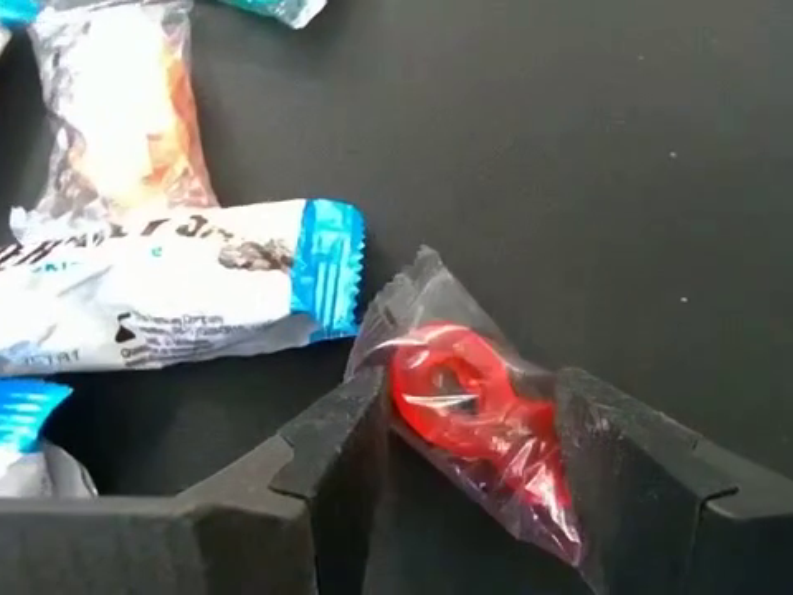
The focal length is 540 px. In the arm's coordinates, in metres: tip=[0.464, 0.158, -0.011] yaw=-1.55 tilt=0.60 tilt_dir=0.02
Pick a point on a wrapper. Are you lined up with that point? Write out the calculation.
Wrapper: pixel (471, 395)
Spot straight below the gripper: (479, 395)
Gap right in the picture ≈ -0.001 m
Gap up in the picture ≈ 0.000 m
Picture right, in the arm's axes = (cos(yaw), sin(yaw)) = (cos(-1.55), sin(-1.55)) = (0.021, -1.000)
Picture up, in the arm's axes = (-sin(yaw), cos(yaw)) = (1.000, 0.021)
Move = gap right × picture right + gap up × picture up = -0.001 × (0.021, -1.000) + 0.000 × (1.000, 0.021) = (0.000, 0.001) m
Target = tip + move = (0.464, 0.158) + (0.000, 0.001) = (0.464, 0.159) m
Length of the move = √(0.000² + 0.001²) = 0.001 m
Lined up (within 0.02 m)? 0.001 < 0.02, so yes
